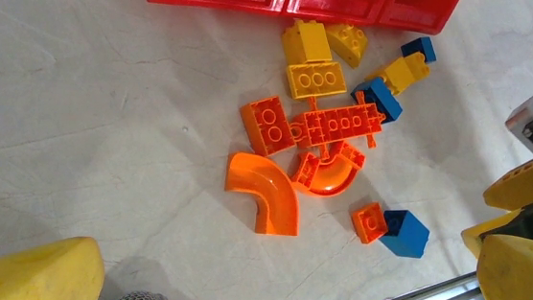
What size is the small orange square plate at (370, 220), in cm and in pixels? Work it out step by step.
Real size: about 3.6 cm
Opposite edges: (362, 207), (378, 239)
Size in the image = sqrt((378 - 362)^2 + (239 - 207)^2) = 36 px
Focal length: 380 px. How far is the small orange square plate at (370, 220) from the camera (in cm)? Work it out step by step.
Distance = focal length * real size / size in the image = 380 * 3.6 / 36 = 38.0 cm
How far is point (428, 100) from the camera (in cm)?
48.7
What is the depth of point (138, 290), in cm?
26.3
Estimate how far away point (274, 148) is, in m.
0.330
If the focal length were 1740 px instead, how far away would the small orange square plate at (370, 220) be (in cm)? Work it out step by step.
Distance = focal length * real size / size in the image = 1740 * 3.6 / 36 = 174.0 cm
